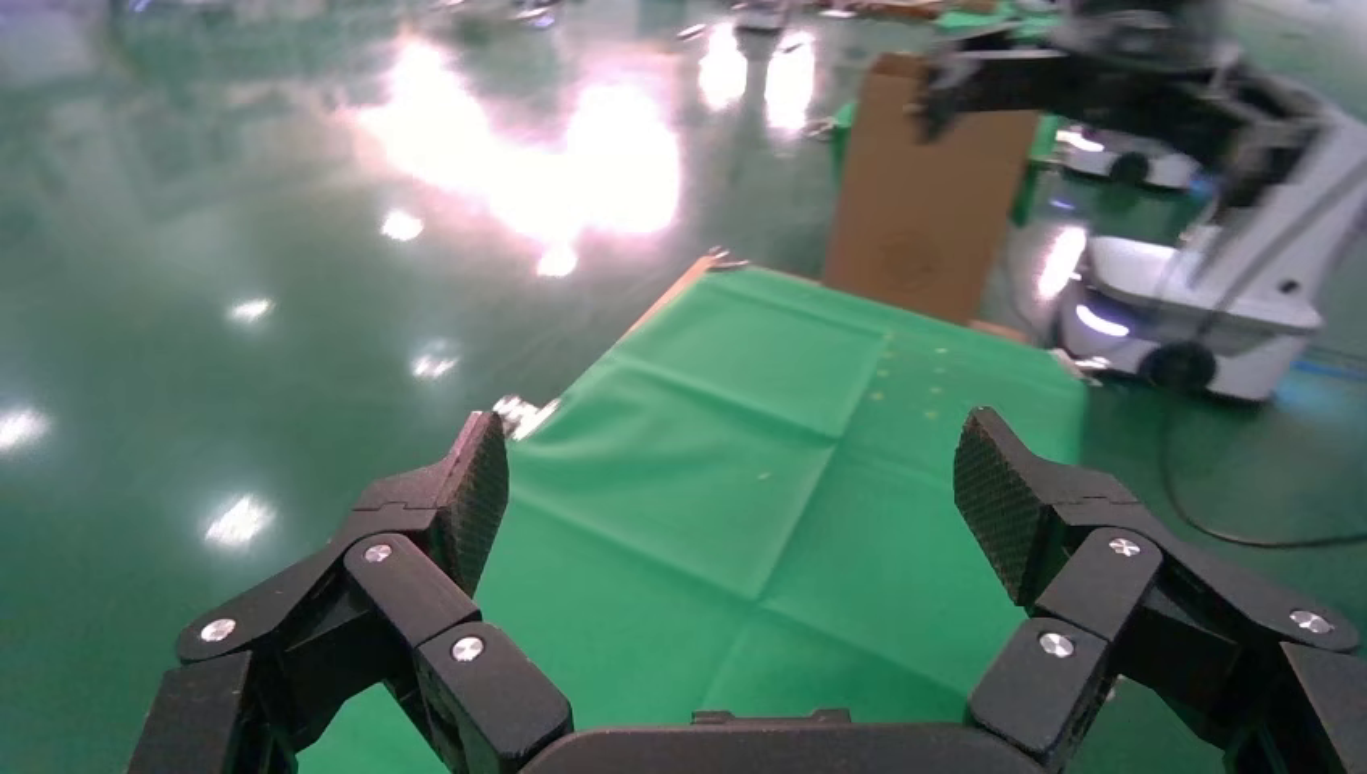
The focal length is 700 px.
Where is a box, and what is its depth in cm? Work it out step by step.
Position in the image: (927, 192)
Opposite edges: (845, 163), (1009, 210)
Size in pixels = sqrt((1009 - 845)**2 + (210 - 163)**2) = 171 px
Real size ~ 36.7 cm
Depth = focal length * real size / size in pixels = 700 * 36.7 / 171 = 150.2 cm
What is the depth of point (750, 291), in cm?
107.1
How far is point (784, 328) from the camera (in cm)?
100.4
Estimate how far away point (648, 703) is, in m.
0.559
